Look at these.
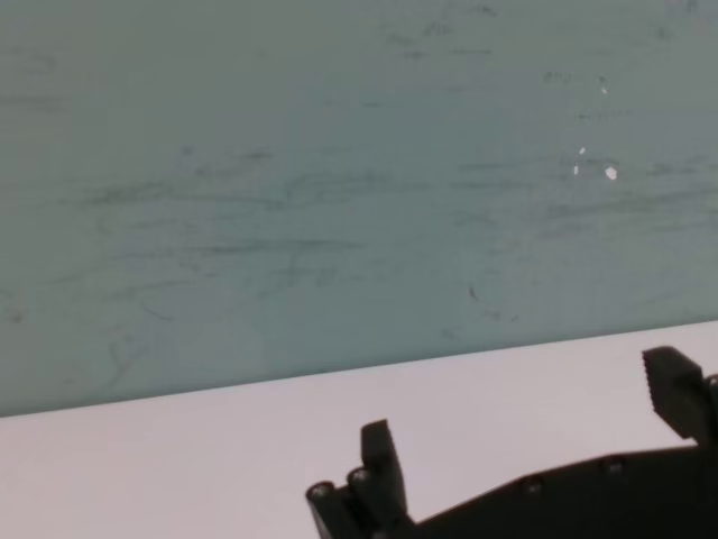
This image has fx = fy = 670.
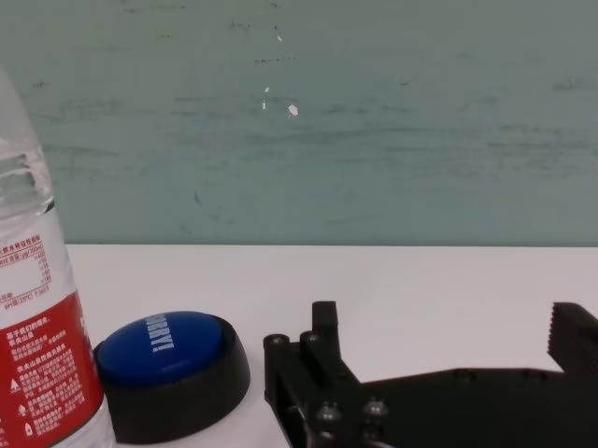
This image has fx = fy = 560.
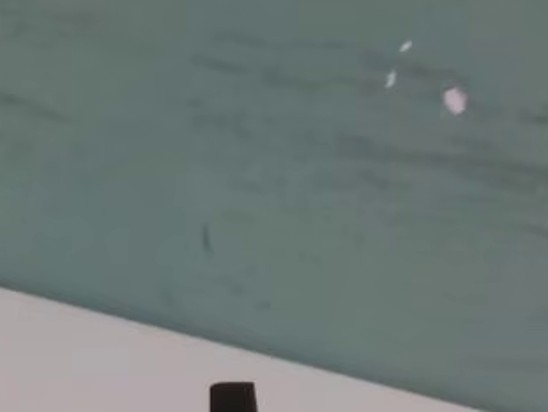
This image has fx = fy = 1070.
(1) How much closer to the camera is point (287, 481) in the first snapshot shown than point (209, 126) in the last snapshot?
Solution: 4.0 inches
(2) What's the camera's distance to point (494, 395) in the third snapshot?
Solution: approximately 17.5 inches
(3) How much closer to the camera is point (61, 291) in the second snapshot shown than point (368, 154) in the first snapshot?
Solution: 9.5 inches
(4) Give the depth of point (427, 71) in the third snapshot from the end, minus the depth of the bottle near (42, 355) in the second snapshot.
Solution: 9.4 inches
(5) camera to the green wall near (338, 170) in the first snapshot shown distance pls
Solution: approximately 18.3 inches
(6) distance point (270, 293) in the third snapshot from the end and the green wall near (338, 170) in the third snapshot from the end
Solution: approximately 3.9 inches
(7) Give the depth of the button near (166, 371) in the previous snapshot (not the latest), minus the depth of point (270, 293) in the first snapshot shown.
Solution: -8.2 inches
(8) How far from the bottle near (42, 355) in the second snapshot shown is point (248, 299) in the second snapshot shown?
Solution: approximately 8.7 inches
